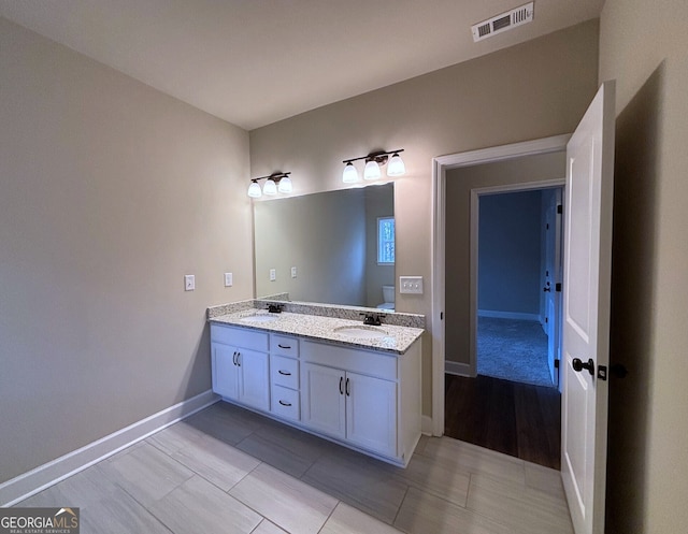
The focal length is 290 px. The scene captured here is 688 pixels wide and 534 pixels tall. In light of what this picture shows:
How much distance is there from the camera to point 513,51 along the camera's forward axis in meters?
1.80

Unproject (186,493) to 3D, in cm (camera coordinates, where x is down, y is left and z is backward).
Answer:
(130, 91, -166)

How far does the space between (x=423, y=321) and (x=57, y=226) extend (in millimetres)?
2444

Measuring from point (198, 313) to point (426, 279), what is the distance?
1.96 metres

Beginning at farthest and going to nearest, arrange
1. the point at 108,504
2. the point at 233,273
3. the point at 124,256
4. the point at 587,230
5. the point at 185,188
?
1. the point at 233,273
2. the point at 185,188
3. the point at 124,256
4. the point at 108,504
5. the point at 587,230

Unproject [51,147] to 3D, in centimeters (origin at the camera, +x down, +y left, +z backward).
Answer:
(-71, 174, -172)

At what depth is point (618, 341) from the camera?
133cm

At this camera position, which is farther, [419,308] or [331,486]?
[419,308]

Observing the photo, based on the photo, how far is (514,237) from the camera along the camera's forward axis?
5.74m

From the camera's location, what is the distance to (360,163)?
2371 millimetres

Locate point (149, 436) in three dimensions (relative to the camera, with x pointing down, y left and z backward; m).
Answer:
(1.29, 1.47, -2.19)

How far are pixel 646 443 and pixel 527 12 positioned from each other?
2046 mm

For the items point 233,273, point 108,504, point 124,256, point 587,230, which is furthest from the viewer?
point 233,273

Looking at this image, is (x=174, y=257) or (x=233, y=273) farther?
(x=233, y=273)

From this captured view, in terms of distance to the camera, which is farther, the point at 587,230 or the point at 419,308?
the point at 419,308

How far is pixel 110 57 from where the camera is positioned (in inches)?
73.7

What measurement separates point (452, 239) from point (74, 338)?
3.31m

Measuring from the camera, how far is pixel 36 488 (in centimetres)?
168

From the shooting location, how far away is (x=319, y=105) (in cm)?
252

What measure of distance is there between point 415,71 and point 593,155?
1381mm

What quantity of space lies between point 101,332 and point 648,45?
10.2 ft

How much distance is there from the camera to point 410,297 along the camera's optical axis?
2215 millimetres

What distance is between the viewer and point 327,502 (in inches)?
62.8
